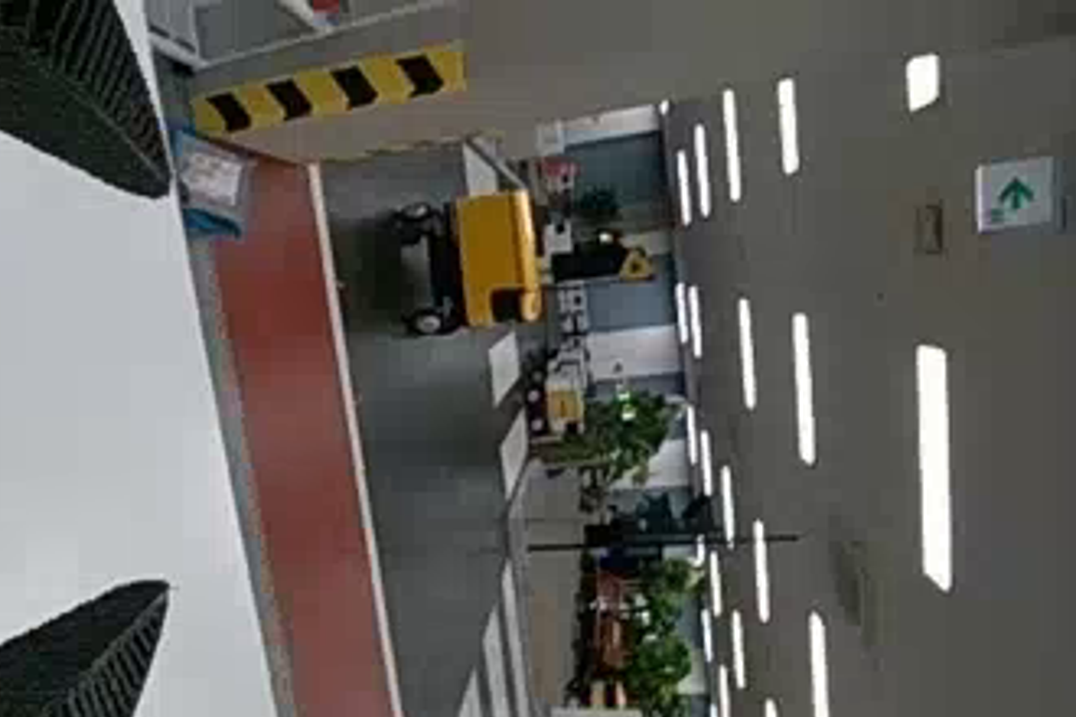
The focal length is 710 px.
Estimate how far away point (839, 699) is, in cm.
582.4
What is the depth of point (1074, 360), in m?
2.50
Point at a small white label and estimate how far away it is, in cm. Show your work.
Pixel: (1015, 187)
Opposite edges: (1013, 161), (1021, 225)
Span in the image = √((1021 - 1013)² + (225 - 161)²) = 64 px
Physical span ≈ 22.5 cm
Depth = focal length × physical span / span in the image = 710 × 22.5 / 64 = 249.6 cm
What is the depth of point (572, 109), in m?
2.39
